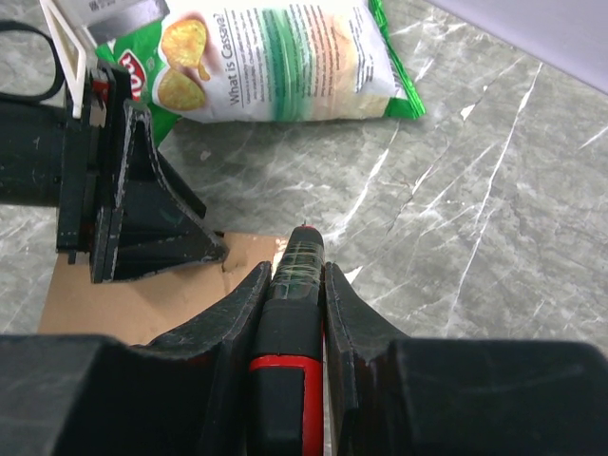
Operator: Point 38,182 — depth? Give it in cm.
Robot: Around 18.9 cm
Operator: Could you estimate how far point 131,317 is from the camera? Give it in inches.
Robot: Around 10.1 in
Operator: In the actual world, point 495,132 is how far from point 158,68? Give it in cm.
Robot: Around 29.6 cm
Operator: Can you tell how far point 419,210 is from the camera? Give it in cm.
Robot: Around 33.3 cm
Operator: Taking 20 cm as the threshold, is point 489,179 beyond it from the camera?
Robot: Yes
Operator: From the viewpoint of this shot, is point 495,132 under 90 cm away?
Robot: Yes
